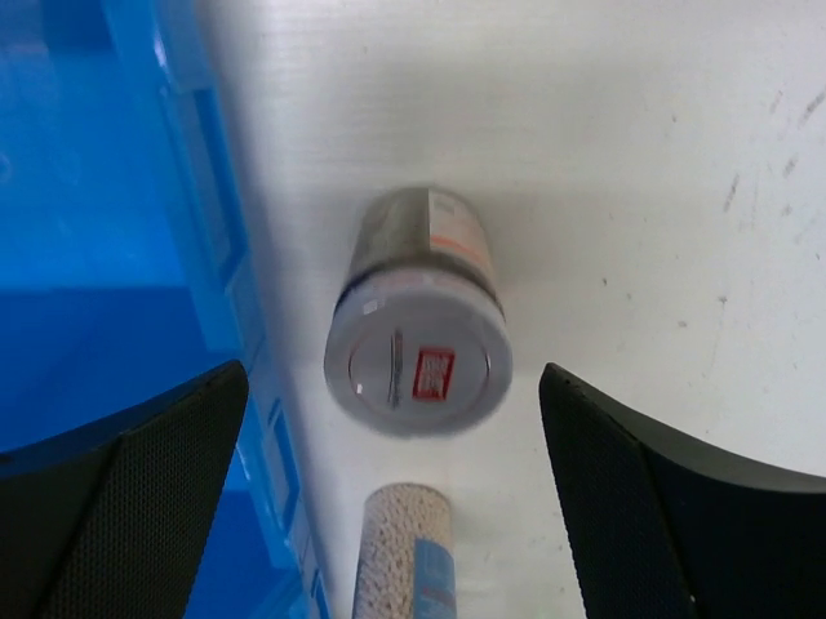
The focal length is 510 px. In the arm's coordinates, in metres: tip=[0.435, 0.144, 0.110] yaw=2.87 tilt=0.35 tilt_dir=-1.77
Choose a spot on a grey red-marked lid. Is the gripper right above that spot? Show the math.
Grey red-marked lid: pixel (418, 350)
Going straight down, the gripper lands at: (394, 354)
Offset right in the picture ≈ 0.008 m
Offset up in the picture ≈ 0.002 m
Picture right, in the arm's axes = (cos(yaw), sin(yaw)) = (cos(2.87), sin(2.87)) = (-0.963, 0.268)
Picture up, in the arm's axes = (-sin(yaw), cos(yaw)) = (-0.268, -0.963)
Move = offset right × picture right + offset up × picture up = 0.008 × (-0.963, 0.268) + 0.002 × (-0.268, -0.963) = (-0.008, 0.000) m
New position = tip + move = (0.435, 0.144) + (-0.008, 0.000) = (0.427, 0.144) m
Length of the move = √((-0.008)² + 0.000²) = 0.008 m
Lined up (within 0.02 m)? 0.008 < 0.02, so yes
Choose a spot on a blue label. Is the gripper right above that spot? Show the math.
Blue label: pixel (435, 582)
Going straight down, the gripper lands at: (394, 354)
Offset right in the picture ≈ 0.019 m
Offset up in the picture ≈ -0.180 m
Picture right, in the arm's axes = (cos(yaw), sin(yaw)) = (cos(2.87), sin(2.87)) = (-0.963, 0.268)
Picture up, in the arm's axes = (-sin(yaw), cos(yaw)) = (-0.268, -0.963)
Move = offset right × picture right + offset up × picture up = 0.019 × (-0.963, 0.268) + (-0.180) × (-0.268, -0.963) = (0.030, 0.178) m
New position = tip + move = (0.435, 0.144) + (0.030, 0.178) = (0.465, 0.322) m
Length of the move = √(0.030² + 0.178²) = 0.181 m
Lined up (within 0.02 m)? 0.181 ≥ 0.02, so no
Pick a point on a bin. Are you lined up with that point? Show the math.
Bin: pixel (105, 218)
Going straight down, the gripper lands at: (394, 354)
Offset right in the picture ≈ -0.139 m
Offset up in the picture ≈ 0.010 m
Picture right, in the arm's axes = (cos(yaw), sin(yaw)) = (cos(2.87), sin(2.87)) = (-0.963, 0.268)
Picture up, in the arm's axes = (-sin(yaw), cos(yaw)) = (-0.268, -0.963)
Move = offset right × picture right + offset up × picture up = -0.139 × (-0.963, 0.268) + 0.010 × (-0.268, -0.963) = (0.131, -0.047) m
New position = tip + move = (0.435, 0.144) + (0.131, -0.047) = (0.566, 0.097) m
Length of the move = √(0.131² + (-0.047)²) = 0.139 m
Lined up (within 0.02 m)? 0.139 ≥ 0.02, so no
